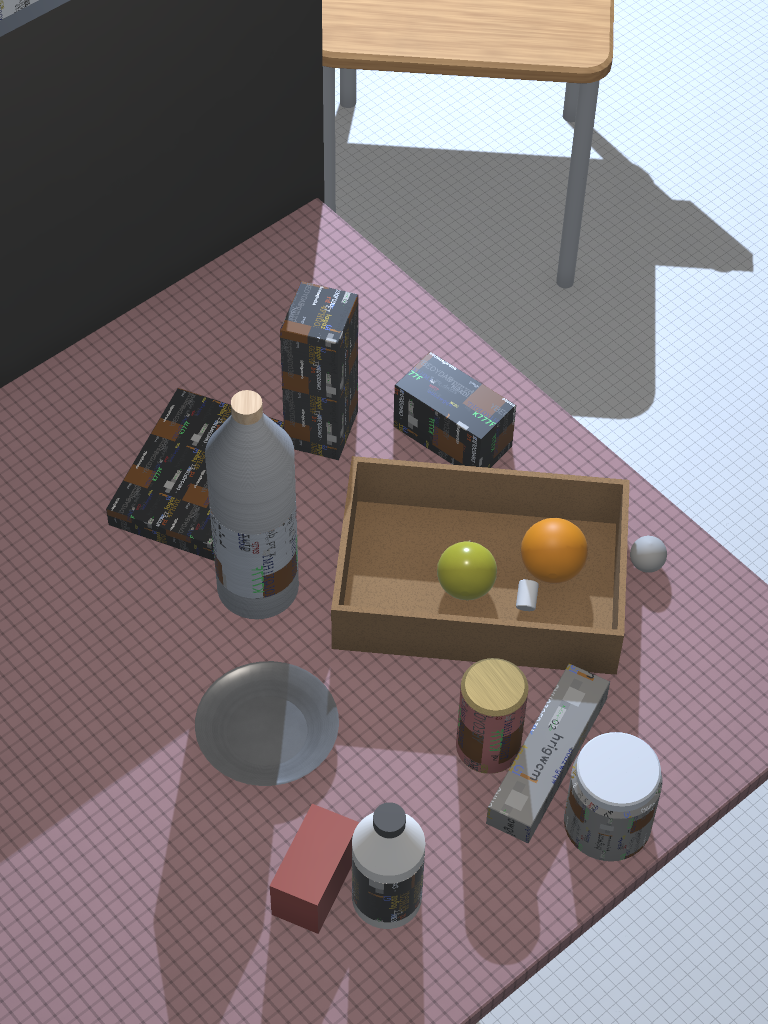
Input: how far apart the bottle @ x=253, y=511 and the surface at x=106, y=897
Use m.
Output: 0.40
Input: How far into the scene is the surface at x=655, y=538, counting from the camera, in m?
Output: 2.25
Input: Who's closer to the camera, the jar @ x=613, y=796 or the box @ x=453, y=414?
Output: jar
